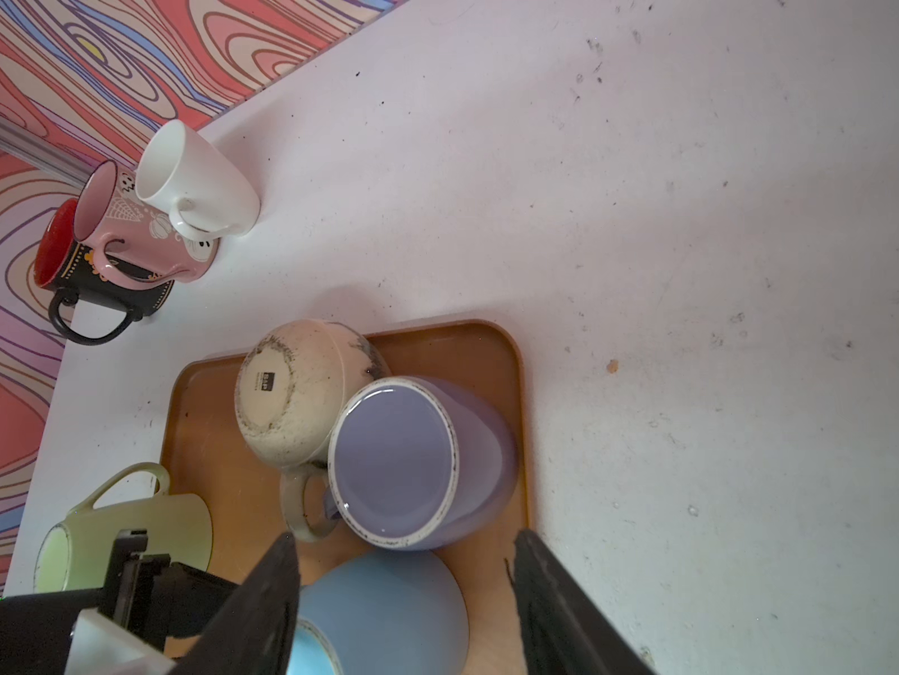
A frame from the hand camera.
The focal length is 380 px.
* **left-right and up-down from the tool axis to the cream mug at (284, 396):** 75 mm to the left, 47 mm down
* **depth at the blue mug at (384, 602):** 194 mm
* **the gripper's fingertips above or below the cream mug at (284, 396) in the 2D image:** below
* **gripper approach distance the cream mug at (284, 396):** 131 mm
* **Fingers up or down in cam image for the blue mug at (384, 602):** down
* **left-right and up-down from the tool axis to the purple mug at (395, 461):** 5 mm to the left, 48 mm down
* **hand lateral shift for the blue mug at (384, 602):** 11 mm to the left
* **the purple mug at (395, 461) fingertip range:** 93 mm
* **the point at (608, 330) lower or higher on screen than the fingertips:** higher
